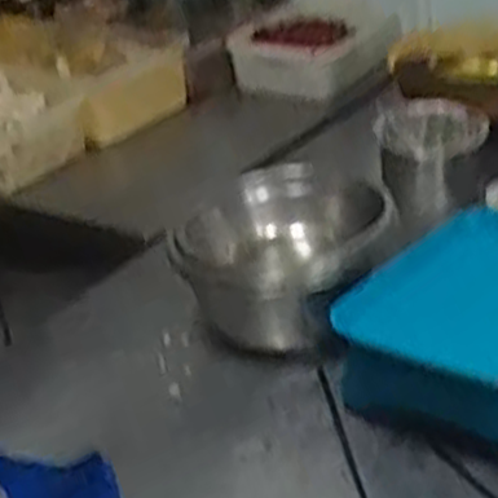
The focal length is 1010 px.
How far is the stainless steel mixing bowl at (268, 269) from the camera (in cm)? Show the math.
Edge pixels: (166, 238), (384, 237)
Physical size ≈ 23.3 cm
Size in pixels = √((384 - 166)² + (238 - 237)²) = 218 px
Depth = focal length · physical size / size in pixels = 1010 · 23.3 / 218 = 107.9 cm
